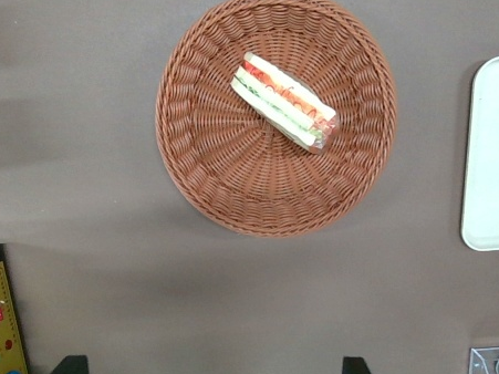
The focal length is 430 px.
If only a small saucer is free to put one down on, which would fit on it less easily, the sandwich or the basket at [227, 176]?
The basket.
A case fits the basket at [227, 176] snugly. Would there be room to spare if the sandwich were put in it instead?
Yes.
